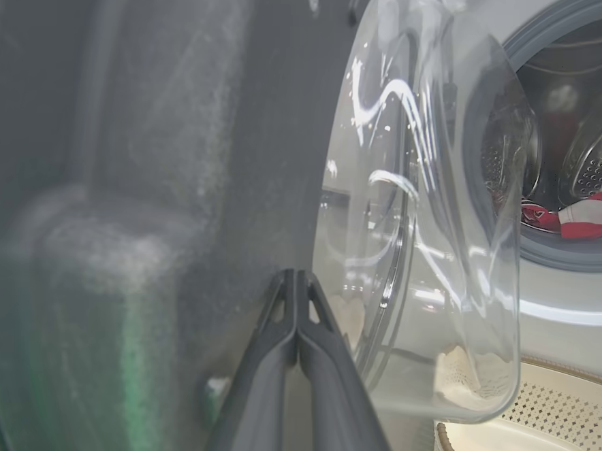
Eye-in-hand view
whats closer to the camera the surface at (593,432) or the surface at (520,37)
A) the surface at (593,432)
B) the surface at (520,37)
B)
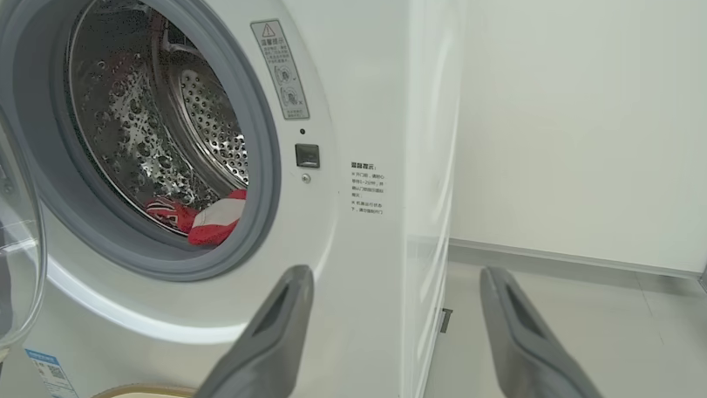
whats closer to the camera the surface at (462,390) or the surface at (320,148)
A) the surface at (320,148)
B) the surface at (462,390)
A)
